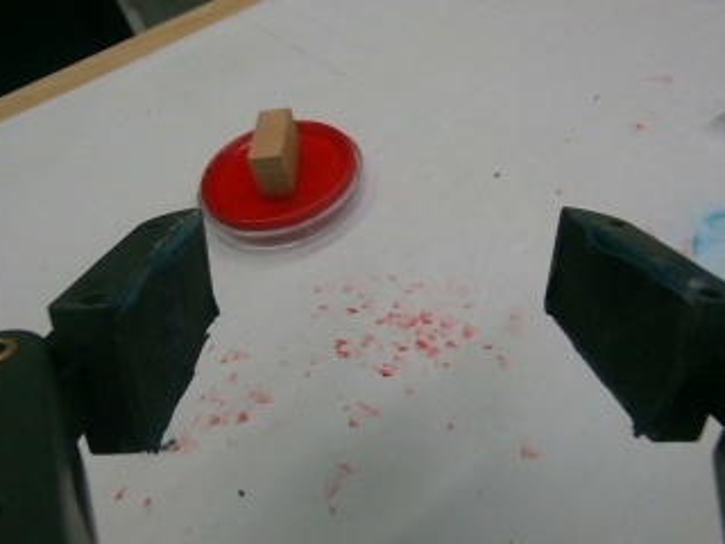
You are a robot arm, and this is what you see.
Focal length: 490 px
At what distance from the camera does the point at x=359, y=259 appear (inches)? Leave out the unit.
8.3

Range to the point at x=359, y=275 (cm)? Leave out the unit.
20.4

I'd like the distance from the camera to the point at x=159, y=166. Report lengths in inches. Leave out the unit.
10.9

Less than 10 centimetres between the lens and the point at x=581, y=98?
No

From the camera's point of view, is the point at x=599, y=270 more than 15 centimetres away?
No

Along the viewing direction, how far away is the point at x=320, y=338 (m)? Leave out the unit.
0.187

